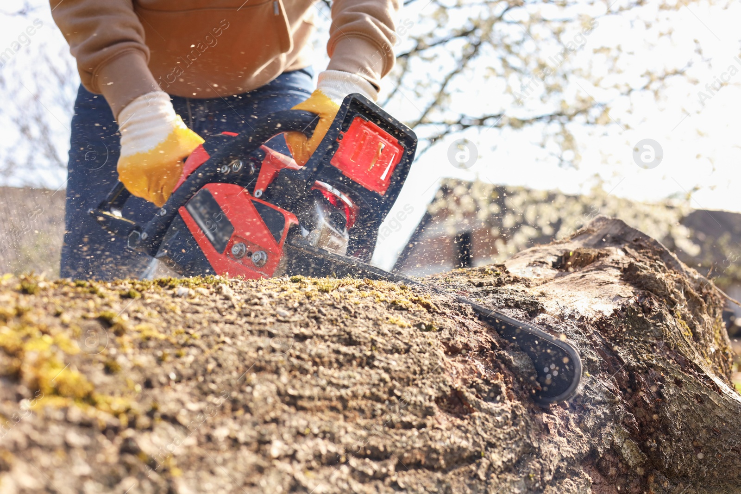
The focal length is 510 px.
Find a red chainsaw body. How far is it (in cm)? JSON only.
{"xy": [241, 233], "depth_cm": 59.1}
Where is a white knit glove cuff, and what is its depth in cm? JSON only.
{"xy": [147, 122], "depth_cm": 63.6}
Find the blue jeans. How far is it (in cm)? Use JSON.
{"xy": [104, 158], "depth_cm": 74.3}
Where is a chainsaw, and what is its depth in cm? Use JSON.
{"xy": [304, 216], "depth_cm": 58.2}
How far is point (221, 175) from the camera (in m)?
0.591
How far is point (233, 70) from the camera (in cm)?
73.8
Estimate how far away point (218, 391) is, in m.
0.276
